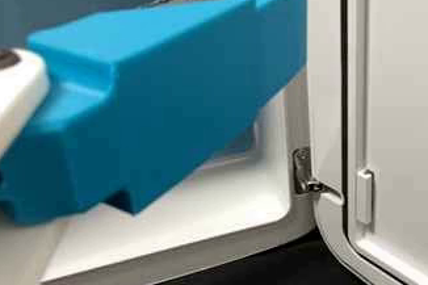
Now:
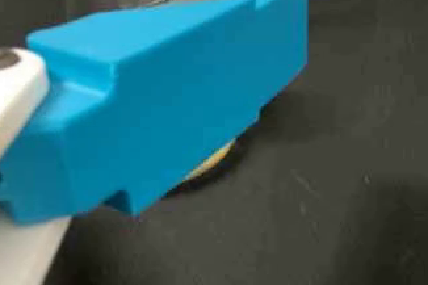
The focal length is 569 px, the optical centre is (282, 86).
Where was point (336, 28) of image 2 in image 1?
out of view
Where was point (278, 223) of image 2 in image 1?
out of view
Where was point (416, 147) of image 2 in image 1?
out of view
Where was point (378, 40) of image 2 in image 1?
out of view
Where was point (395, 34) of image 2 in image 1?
out of view
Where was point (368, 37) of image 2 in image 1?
out of view
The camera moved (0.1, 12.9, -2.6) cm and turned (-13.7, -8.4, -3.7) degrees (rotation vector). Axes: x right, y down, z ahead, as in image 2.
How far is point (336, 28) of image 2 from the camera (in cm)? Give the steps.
In image 1: out of view, so can't triangulate
Depth ~ 34.2 cm
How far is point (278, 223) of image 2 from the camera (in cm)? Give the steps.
In image 1: out of view, so can't triangulate
Depth ~ 24.5 cm
